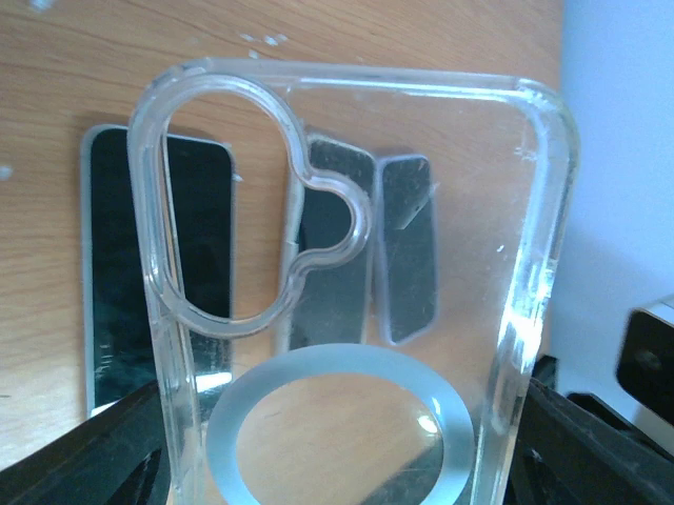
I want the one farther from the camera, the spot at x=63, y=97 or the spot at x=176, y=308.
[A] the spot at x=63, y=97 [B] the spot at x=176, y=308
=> B
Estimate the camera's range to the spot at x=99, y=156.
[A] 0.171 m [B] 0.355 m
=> A
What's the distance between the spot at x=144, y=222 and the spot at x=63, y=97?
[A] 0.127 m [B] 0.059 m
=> B
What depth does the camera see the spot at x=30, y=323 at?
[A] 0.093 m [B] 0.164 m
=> B
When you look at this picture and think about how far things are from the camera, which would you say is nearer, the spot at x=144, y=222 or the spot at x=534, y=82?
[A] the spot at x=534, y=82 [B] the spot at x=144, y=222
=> B
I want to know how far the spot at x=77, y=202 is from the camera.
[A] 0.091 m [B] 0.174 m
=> B
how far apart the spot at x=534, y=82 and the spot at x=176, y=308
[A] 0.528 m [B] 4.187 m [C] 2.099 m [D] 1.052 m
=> A
